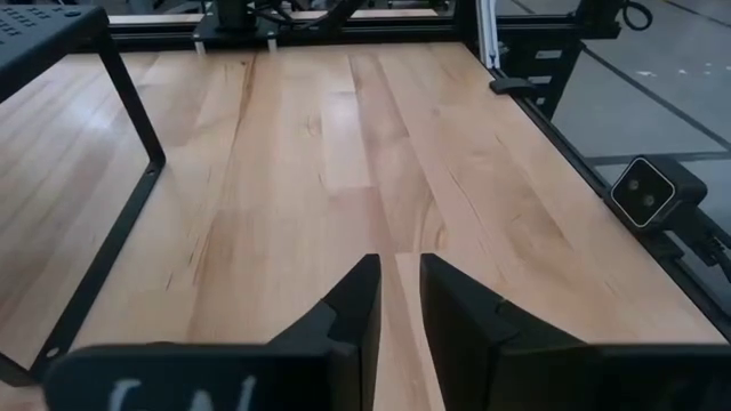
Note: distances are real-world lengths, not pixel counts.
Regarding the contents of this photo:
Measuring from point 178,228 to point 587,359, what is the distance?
1.025 ft

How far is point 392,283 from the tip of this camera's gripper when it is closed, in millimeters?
154

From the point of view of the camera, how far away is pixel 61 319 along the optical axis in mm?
235

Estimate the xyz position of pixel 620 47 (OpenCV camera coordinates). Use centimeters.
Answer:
(201.6, -129.7, 292.2)

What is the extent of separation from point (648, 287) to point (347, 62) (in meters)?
0.457

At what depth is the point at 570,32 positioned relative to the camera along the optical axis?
630 millimetres

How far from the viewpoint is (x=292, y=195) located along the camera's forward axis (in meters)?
0.327

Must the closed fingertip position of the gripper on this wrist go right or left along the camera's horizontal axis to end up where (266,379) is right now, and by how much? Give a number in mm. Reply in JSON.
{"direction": "left", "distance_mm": 20}

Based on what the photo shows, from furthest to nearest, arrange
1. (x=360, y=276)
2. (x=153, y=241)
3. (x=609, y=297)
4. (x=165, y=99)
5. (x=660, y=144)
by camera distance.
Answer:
(x=660, y=144)
(x=165, y=99)
(x=153, y=241)
(x=609, y=297)
(x=360, y=276)

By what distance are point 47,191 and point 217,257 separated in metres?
0.189

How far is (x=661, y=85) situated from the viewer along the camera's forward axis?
2455 mm

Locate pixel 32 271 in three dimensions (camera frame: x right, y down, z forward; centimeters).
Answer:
(-24.1, 4.4, 26.3)

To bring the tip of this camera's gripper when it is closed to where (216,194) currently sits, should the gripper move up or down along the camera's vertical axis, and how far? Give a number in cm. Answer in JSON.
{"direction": "up", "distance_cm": 3.2}

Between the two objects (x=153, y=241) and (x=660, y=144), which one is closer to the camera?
(x=153, y=241)

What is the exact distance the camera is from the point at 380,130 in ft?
1.340

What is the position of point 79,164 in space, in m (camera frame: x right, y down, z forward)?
(-0.281, -0.043, 0.355)

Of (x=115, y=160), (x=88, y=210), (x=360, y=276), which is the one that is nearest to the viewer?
(x=360, y=276)

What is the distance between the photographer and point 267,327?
0.769 ft

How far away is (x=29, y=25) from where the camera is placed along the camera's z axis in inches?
9.12

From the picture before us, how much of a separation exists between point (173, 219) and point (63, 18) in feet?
0.503

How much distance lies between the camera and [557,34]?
62.6 centimetres

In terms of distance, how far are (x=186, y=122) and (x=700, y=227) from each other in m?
0.476

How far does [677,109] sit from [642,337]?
2721 mm

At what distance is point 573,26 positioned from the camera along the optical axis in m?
0.628

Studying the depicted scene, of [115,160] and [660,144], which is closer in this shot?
[115,160]

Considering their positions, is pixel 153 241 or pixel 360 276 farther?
pixel 153 241

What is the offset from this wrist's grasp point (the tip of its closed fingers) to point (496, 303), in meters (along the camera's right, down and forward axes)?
(0.015, -0.001, -0.038)
